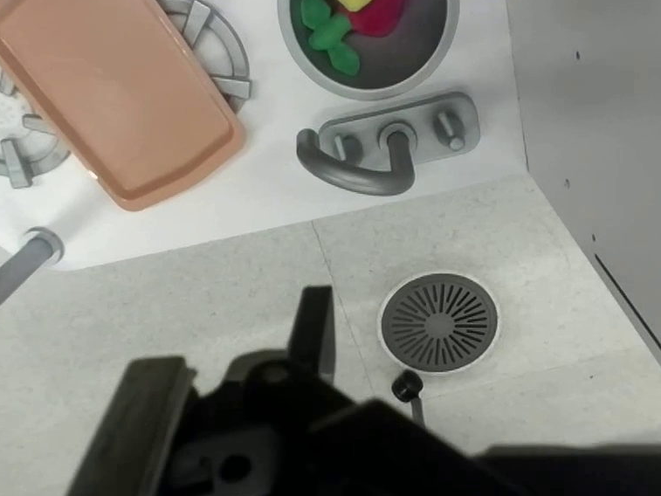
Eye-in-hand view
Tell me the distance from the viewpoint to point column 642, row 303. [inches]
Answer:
13.7 in
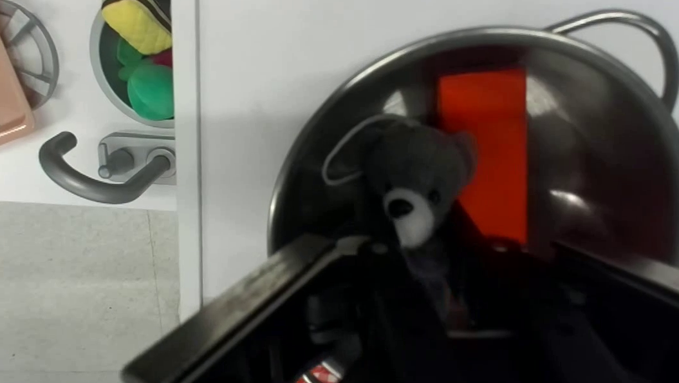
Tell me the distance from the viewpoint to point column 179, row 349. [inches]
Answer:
3.5 in
